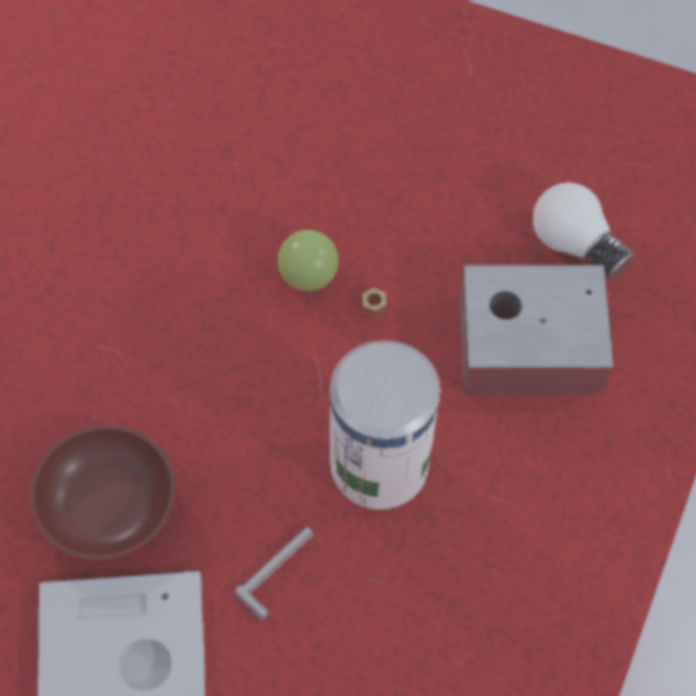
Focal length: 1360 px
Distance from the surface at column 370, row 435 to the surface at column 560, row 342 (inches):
7.3
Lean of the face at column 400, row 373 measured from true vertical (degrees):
90
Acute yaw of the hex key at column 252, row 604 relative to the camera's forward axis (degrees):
44
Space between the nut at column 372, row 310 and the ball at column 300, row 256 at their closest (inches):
1.0
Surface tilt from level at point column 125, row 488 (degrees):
0
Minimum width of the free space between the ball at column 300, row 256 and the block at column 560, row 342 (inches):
3.5
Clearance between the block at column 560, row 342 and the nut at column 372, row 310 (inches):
2.1
